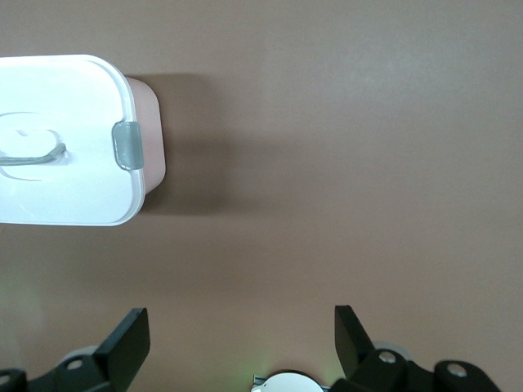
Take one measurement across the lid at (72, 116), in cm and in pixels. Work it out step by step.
True span ~ 24.2 cm
Opposite edges: (72, 55), (72, 224)
Apparent span = 224 - 55 = 169 px
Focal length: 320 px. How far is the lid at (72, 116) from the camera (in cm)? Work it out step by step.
Distance = focal length * true span / apparent span = 320 * 24.2 / 169 = 45.8 cm
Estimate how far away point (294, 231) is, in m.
0.590
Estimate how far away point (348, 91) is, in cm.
50.5
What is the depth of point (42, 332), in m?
0.771
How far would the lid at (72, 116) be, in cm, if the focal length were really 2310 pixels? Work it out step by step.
Distance = focal length * true span / apparent span = 2310 * 24.2 / 169 = 330.8 cm
